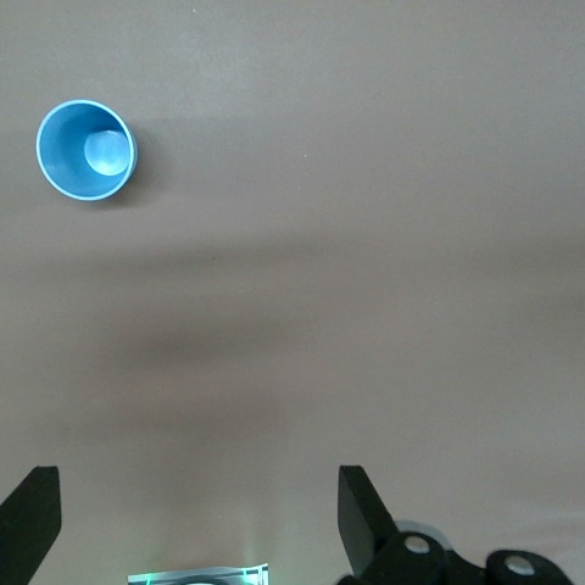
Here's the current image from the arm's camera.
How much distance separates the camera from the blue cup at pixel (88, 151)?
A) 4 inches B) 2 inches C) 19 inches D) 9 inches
C
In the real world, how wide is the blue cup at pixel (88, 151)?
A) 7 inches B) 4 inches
B
